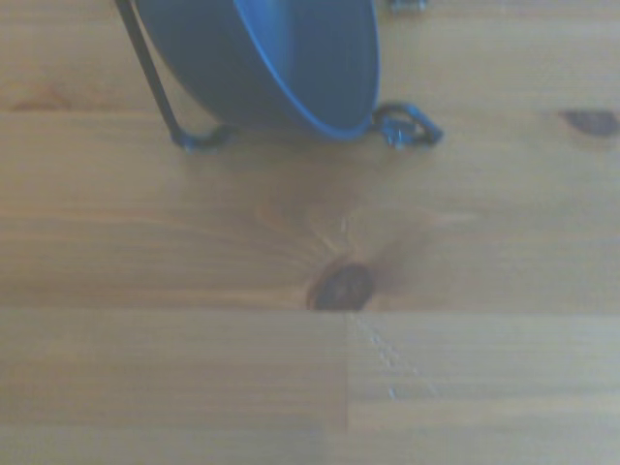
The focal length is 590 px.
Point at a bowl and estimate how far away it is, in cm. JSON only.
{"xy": [282, 58], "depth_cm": 28.1}
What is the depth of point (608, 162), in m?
0.273
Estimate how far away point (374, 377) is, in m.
0.249
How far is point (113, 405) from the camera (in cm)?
25.0
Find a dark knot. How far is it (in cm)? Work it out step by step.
Position in the image: (341, 288)
Edge pixels: (313, 286), (374, 286)
Span in the image = 374 - 313 = 61 px
Physical span: about 2.7 cm
Depth = focal length * physical span / span in the image = 590 * 2.7 / 61 = 26.1 cm
